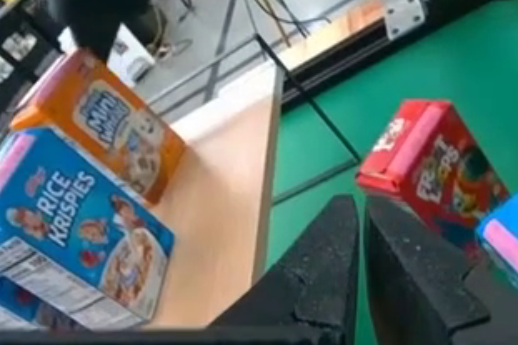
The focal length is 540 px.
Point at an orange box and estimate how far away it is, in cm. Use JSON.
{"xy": [79, 102], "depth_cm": 41.4}
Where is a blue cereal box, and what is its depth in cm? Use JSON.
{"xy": [49, 224], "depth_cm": 30.6}
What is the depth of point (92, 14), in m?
0.358
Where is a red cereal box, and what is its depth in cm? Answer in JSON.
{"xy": [427, 167], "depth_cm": 34.6}
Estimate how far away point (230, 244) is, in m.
0.345
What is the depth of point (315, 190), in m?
0.581
